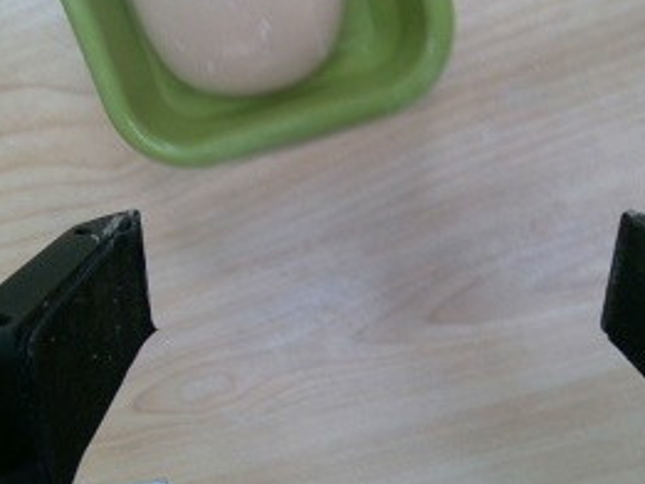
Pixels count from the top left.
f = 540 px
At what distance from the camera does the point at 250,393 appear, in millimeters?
219 millimeters
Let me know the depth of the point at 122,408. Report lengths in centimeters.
22.3 centimeters
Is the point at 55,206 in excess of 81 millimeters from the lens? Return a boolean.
true
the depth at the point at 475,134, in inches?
7.0 inches
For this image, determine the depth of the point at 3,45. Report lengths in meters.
0.169 meters
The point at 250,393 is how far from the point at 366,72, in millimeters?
137 millimeters
